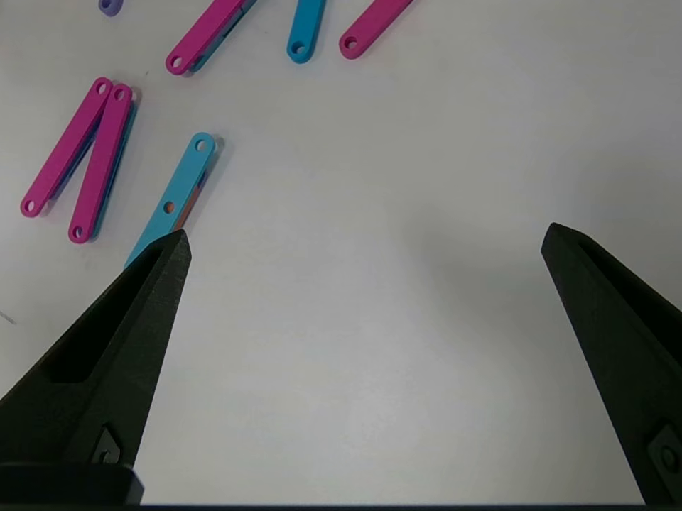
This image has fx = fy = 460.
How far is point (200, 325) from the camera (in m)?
0.323
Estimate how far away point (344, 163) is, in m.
0.310
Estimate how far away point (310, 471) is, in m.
0.285
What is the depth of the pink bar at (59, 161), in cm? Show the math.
Real span ≈ 12.8 cm
Endpoints: (26, 216), (109, 80)
Span in pixels = √((109 - 26)² + (216 - 80)²) = 159 px
Distance from the camera = focal length · real span / span in pixels = 460 · 12.8 / 159 = 37.0 cm
